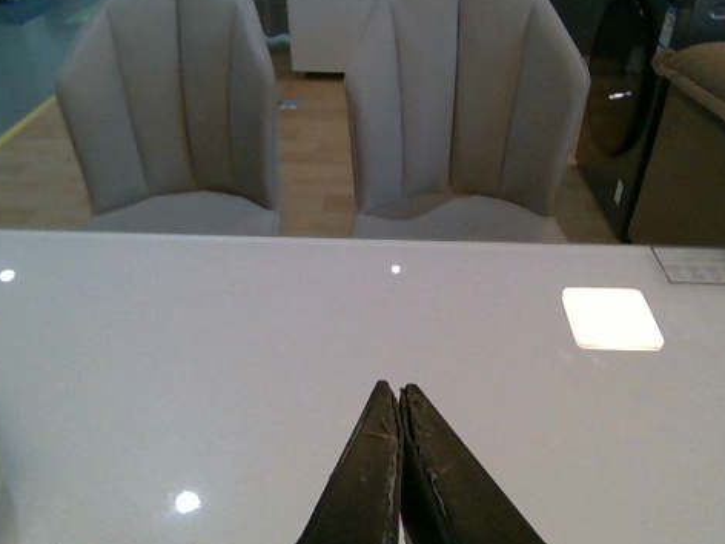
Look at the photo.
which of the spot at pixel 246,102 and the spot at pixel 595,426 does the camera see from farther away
The spot at pixel 246,102.
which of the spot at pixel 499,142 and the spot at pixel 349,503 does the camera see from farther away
The spot at pixel 499,142.
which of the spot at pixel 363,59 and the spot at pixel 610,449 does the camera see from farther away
The spot at pixel 363,59.
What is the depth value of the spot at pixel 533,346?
62.9cm.
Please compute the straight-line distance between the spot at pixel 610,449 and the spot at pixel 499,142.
81.5cm.
